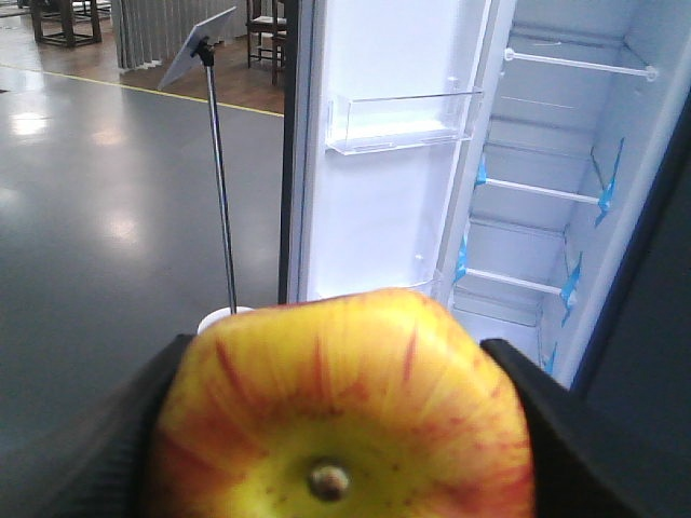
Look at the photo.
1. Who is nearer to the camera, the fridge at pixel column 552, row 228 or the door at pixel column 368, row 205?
The door
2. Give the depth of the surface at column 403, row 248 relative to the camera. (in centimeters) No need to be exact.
111 cm
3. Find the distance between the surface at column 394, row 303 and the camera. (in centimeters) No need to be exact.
9 cm
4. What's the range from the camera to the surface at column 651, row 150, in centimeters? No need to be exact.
102 cm
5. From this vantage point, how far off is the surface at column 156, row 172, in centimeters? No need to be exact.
334 cm
